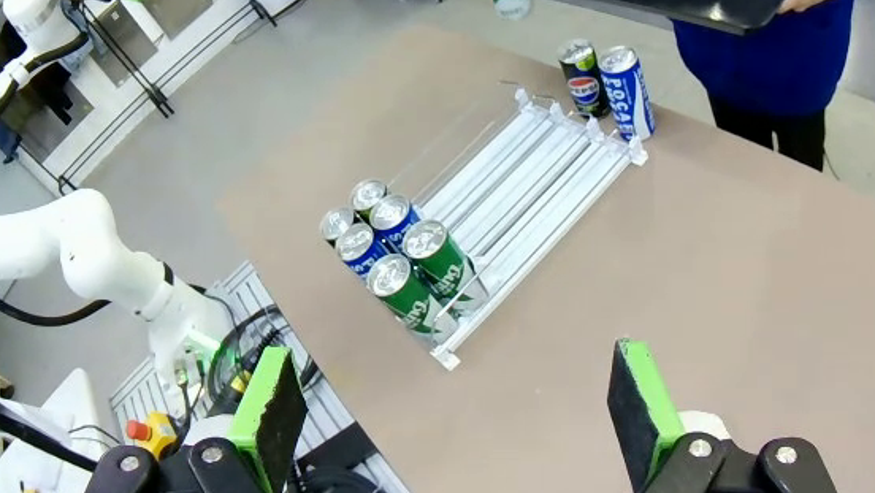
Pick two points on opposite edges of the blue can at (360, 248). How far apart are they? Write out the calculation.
Real span ≈ 4.8 cm
Edge pixels: (346, 263), (375, 234)
Span in the image = √((375 - 346)² + (263 - 234)²) = 41 px
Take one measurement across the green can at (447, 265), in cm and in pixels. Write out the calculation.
Real span ≈ 4.6 cm
Edge pixels: (430, 277), (463, 254)
Span in the image = √((463 - 430)² + (277 - 254)²) = 40 px
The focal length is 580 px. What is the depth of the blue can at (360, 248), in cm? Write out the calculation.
Distance = focal length · real span / span in the image = 580 · 4.8 / 41 = 67.9 cm
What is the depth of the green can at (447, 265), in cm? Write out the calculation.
Distance = focal length · real span / span in the image = 580 · 4.6 / 40 = 66.7 cm
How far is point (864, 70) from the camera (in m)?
1.757
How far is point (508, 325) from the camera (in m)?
0.670
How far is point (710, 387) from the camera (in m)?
0.525
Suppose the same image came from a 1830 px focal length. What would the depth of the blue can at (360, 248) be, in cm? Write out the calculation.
Distance = focal length · real span / span in the image = 1830 · 4.8 / 41 = 214.2 cm
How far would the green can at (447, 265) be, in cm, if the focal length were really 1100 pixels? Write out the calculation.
Distance = focal length · real span / span in the image = 1100 · 4.6 / 40 = 126.5 cm
